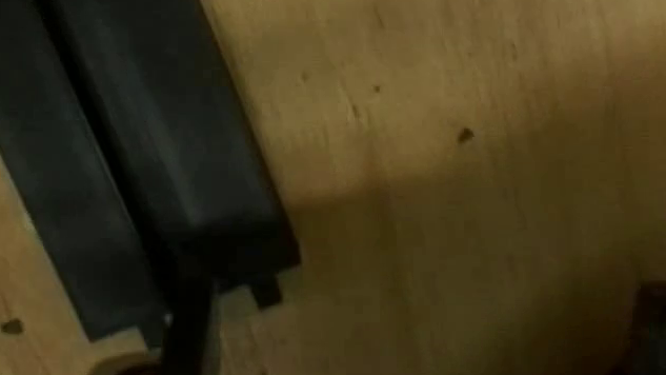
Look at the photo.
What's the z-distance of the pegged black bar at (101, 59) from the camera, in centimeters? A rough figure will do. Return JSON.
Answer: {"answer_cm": 20}
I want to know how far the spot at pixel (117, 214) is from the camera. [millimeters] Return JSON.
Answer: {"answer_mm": 205}
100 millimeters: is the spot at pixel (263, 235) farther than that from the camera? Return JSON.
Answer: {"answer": true}
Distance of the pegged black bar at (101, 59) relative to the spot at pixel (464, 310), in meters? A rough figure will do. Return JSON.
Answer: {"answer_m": 0.13}
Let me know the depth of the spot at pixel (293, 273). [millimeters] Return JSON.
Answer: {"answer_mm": 225}
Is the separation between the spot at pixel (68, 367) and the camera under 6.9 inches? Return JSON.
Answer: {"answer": false}
